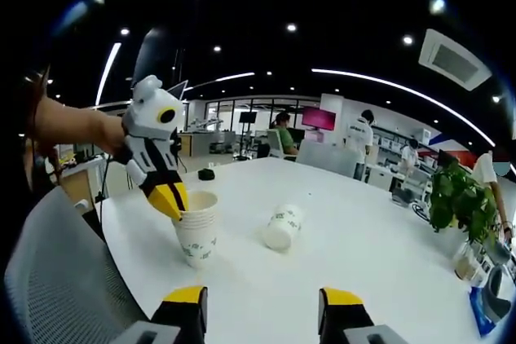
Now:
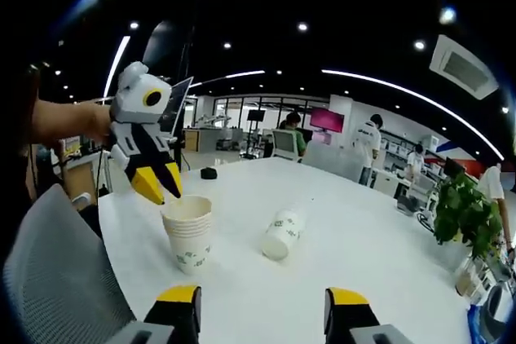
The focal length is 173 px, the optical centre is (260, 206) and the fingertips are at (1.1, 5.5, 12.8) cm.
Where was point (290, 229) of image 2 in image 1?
[292, 220]
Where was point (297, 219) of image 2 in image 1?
[298, 211]
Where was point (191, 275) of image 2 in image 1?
[197, 269]
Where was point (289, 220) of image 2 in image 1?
[290, 212]
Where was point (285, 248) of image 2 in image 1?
[288, 238]
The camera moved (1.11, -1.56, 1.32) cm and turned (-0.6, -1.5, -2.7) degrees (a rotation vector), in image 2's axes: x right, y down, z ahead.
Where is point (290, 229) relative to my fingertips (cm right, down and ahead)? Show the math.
Match in image 1: (292, 220)
Lens distortion: small
Without the rotation = (292, 220) rotated by (0.6, 1.5, 2.7) degrees = (296, 220)
Disparity in y = 220 − 229 = -9 px, too small to triangulate
Depth by eye ≈ 30.2 cm
Right of the camera = (x − centre x) × depth / focal length = (290 − 260) × 30.2 / 173 = 5.2 cm
Down from the camera = (y − centre y) × depth / focal length = (229 − 206) × 30.2 / 173 = 4.0 cm
From the fingertips = (right, down, depth) − fingertips = (5.2, 4.0, 30.2) − (1.1, 5.5, 12.8) = (4.1, -1.5, 17.4) cm
Would closing now pinch that exact spot? no
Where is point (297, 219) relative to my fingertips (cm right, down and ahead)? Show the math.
Match in image 1: (298, 211)
Lens distortion: small
Without the rotation = (298, 211) rotated by (0.6, 1.5, 2.7) degrees = (303, 211)
Disparity in y = 211 − 219 = -8 px, too small to triangulate
Depth by eye ≈ 32.4 cm
Right of the camera ≈ 7.1 cm
Down from the camera ≈ 2.5 cm
From the fingertips = (right, down, depth) − fingertips = (7.1, 2.5, 32.4) − (1.1, 5.5, 12.8) = (6.0, -3.0, 19.6) cm
Would closing now pinch that exact spot? no
